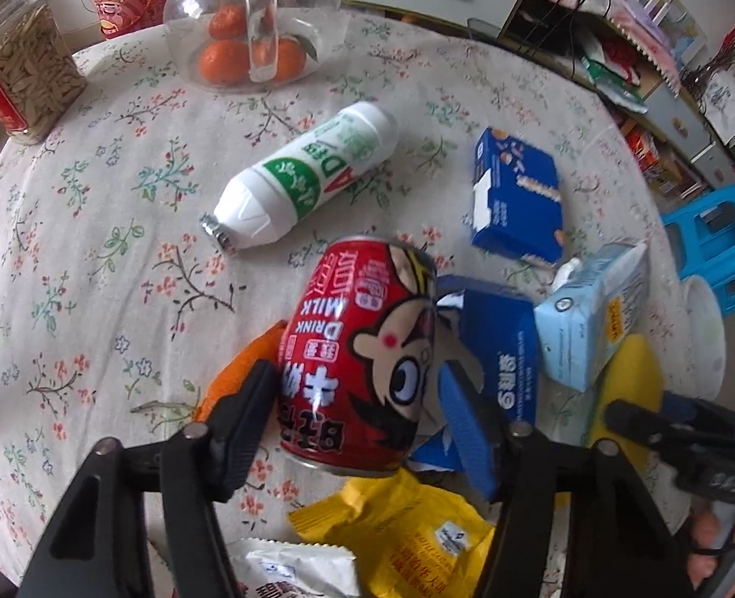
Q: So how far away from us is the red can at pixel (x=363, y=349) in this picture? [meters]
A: 0.104 meters or so.
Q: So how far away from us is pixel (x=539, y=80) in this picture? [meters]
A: 0.281 meters or so.
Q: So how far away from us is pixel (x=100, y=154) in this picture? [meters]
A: 0.152 meters or so.
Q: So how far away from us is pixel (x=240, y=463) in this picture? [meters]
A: 0.071 meters or so.
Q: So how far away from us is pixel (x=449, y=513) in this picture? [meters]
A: 0.122 meters or so.
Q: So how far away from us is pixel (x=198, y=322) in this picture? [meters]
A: 0.141 meters or so.
